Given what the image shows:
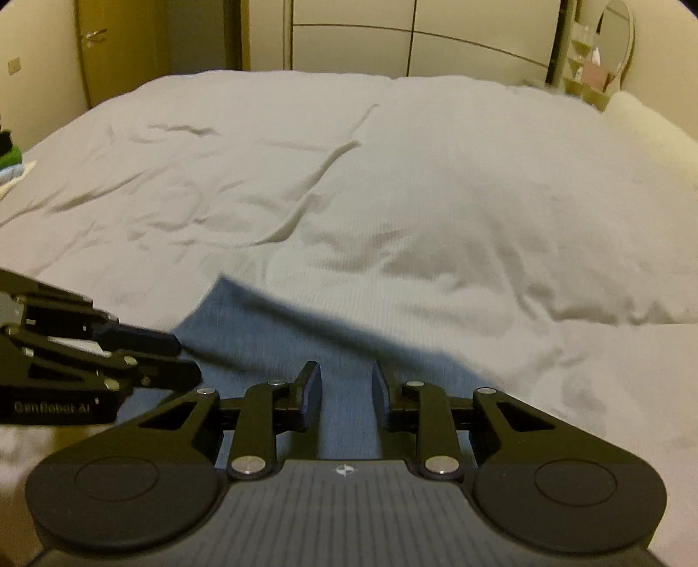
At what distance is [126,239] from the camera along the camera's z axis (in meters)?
0.328

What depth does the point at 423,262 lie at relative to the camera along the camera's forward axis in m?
0.284

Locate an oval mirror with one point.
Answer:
(615, 31)

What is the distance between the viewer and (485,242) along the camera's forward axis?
29.0cm

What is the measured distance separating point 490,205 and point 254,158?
12.87 inches

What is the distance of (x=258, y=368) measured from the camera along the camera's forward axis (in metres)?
0.180

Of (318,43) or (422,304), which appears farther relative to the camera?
(318,43)

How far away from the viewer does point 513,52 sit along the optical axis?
1.394 m

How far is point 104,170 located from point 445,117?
593mm

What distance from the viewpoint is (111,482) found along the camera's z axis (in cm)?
4.3

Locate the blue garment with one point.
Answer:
[305, 344]

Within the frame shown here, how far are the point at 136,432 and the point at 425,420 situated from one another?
7.0cm

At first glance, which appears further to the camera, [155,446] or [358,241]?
[358,241]

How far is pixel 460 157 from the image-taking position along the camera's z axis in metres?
0.355

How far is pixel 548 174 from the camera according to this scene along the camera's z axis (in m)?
0.338

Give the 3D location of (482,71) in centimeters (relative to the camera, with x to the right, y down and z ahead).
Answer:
(86.4, -141.0, 154.4)

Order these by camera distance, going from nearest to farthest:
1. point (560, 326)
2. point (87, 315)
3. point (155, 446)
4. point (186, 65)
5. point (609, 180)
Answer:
point (155, 446) < point (87, 315) < point (560, 326) < point (609, 180) < point (186, 65)

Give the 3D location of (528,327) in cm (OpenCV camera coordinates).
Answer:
(15.8, 2.5, 24.9)

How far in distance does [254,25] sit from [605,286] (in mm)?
2343
